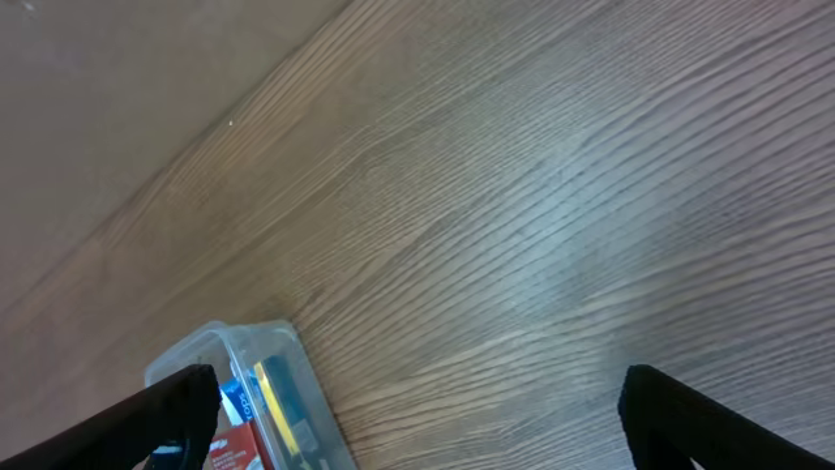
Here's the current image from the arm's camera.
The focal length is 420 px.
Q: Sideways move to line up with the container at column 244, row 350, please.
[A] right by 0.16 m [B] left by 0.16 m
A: B
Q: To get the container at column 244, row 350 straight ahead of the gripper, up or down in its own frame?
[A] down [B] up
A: A
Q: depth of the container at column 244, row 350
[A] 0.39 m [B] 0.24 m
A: A
